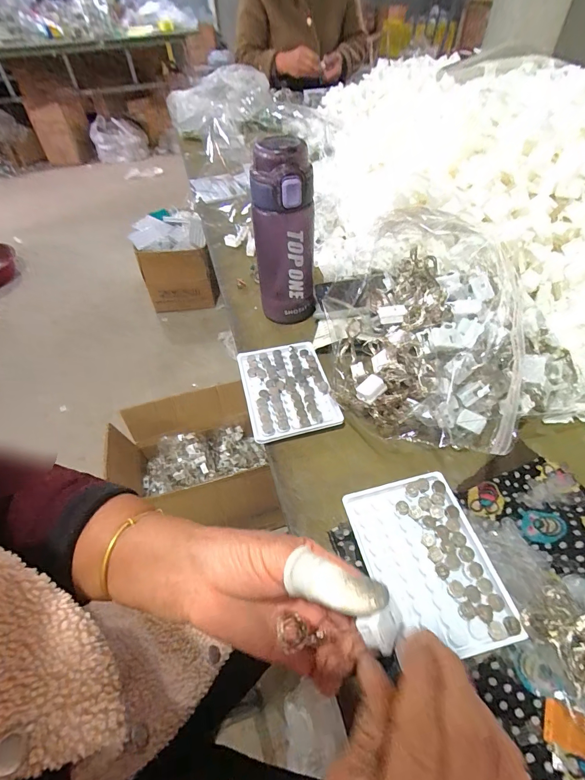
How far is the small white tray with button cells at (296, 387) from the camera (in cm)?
41.4
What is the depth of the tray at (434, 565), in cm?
29.0
